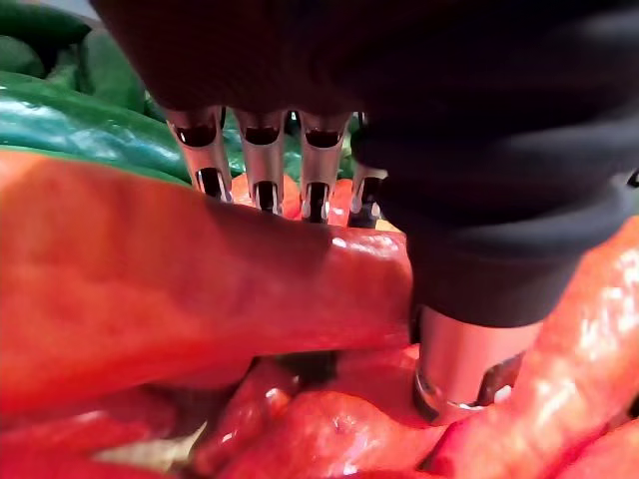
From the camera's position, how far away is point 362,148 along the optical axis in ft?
0.234

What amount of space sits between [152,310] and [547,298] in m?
0.114

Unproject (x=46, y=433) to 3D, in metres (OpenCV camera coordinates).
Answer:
(-0.095, 0.063, 0.103)

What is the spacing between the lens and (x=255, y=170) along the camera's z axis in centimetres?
11.6

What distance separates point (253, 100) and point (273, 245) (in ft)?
0.144

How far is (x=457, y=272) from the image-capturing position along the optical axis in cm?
6.8

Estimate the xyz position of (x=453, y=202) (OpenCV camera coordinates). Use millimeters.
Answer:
(26, -10, 61)

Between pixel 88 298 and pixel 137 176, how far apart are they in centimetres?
4.2

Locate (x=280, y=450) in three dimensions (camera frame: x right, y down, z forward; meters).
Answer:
(-0.016, 0.069, 0.104)

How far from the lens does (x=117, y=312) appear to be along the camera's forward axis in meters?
0.099

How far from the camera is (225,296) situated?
0.101m

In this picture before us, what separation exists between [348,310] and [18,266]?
9.9 centimetres

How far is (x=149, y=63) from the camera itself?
68 mm

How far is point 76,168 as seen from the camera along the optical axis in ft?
0.318

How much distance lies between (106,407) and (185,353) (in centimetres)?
3.0

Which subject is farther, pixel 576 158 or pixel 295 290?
pixel 295 290

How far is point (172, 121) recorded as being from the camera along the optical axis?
9.0cm

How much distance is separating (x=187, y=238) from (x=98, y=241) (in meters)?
0.027

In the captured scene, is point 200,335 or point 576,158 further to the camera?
point 200,335

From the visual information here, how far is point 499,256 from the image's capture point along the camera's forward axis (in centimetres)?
6.0

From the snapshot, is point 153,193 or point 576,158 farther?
point 153,193
